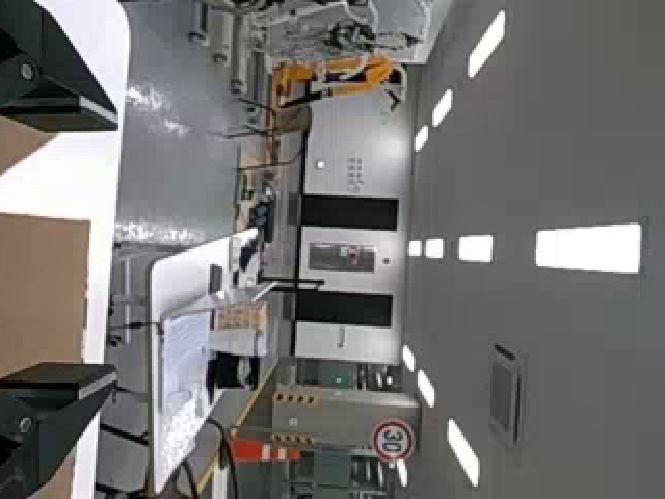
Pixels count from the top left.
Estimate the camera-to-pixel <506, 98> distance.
roughly 465 cm
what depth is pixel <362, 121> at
roughly 910 cm
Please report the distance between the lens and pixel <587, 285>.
roughly 290 cm
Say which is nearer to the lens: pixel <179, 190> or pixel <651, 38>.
pixel <651, 38>
